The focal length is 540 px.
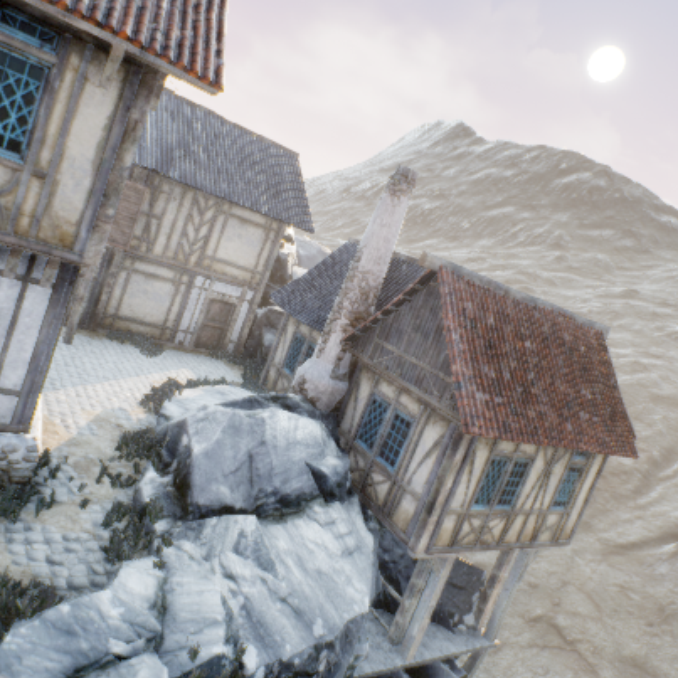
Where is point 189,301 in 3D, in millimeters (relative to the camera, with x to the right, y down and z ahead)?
(-5602, -1430, 19816)

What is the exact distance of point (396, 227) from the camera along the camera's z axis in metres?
14.1

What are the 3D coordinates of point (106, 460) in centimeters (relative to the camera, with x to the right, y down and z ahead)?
(-463, 238, 1072)

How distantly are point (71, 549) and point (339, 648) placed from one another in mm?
4279

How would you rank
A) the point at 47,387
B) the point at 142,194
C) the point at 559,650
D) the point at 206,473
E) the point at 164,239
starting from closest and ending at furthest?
the point at 206,473 < the point at 47,387 < the point at 142,194 < the point at 164,239 < the point at 559,650

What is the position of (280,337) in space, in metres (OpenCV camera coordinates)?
(-2.07, -0.11, 18.67)

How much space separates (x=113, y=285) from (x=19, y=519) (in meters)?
11.3

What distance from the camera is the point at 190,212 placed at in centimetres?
1867

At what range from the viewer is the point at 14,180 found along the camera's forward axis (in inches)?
271

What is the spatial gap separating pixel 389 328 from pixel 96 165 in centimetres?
801

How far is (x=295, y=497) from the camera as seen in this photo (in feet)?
37.2

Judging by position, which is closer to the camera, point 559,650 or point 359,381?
point 359,381

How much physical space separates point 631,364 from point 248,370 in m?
44.7

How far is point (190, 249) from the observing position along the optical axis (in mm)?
19141

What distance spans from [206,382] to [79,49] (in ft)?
35.2

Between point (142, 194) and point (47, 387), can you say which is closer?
point (47, 387)

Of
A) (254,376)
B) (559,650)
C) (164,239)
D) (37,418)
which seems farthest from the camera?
(559,650)

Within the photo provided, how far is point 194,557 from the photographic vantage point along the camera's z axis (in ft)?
28.2

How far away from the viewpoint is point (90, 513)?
8.95 m

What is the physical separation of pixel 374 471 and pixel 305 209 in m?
12.0

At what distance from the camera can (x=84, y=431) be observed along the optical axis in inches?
451

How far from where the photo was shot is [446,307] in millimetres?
11846

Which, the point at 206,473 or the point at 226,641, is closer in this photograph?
the point at 226,641
